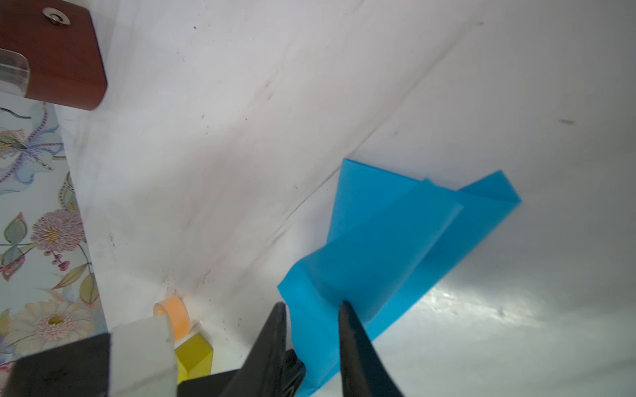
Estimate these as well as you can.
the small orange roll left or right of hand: Left.
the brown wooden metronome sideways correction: 0.30 m left.
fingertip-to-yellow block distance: 0.22 m.
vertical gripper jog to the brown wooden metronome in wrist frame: 0.09 m up.
